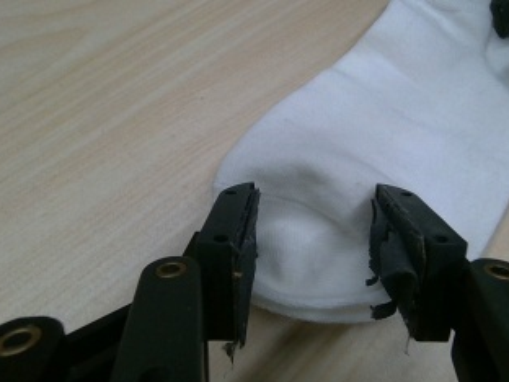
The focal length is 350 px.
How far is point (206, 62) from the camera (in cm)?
14.8
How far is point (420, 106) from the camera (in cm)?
13.7
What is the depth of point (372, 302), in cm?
8.8
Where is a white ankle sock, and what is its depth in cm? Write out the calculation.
Location: (418, 118)
Edges: (319, 75), (479, 252)
Span in pixels = sqrt((479 - 319)^2 + (252 - 75)^2) = 239 px
Real span: about 8.3 cm
Depth = focal length * real span / span in pixels = 350 * 8.3 / 239 = 12.2 cm
